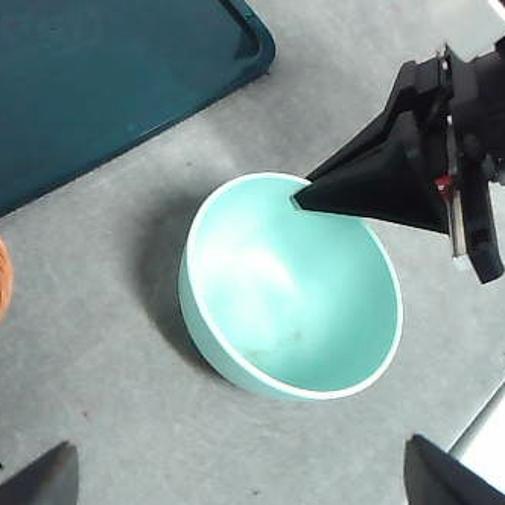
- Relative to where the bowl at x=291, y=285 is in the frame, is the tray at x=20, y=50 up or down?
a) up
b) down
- a
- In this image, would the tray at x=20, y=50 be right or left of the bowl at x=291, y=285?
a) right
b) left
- b
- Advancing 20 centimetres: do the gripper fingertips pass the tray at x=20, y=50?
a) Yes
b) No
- b
